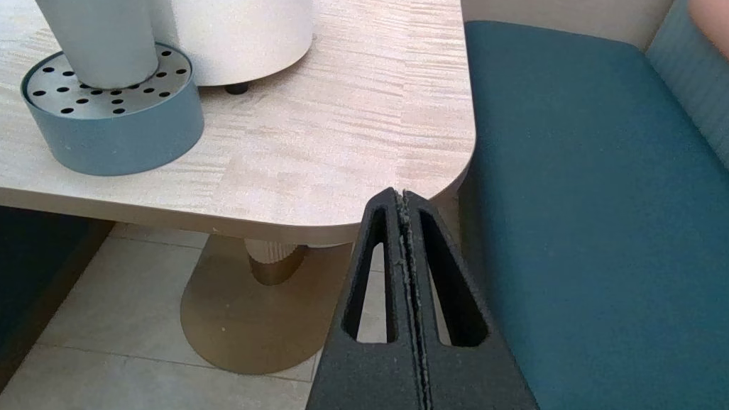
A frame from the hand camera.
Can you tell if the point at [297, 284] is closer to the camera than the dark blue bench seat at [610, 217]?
no
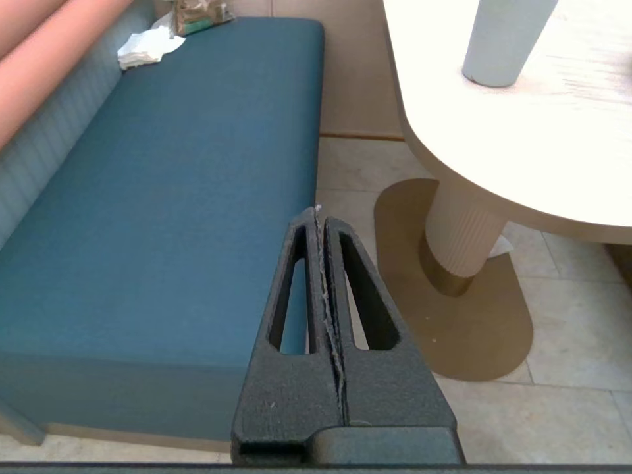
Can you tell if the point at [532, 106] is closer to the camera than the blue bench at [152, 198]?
yes
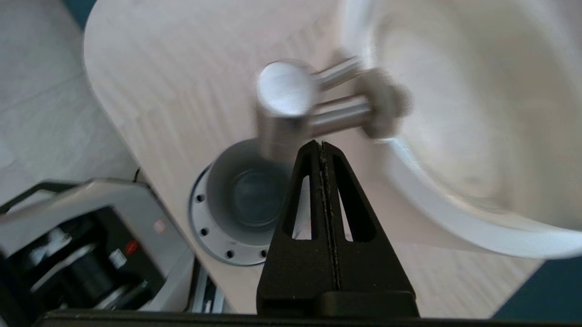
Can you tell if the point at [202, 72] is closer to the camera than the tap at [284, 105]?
no
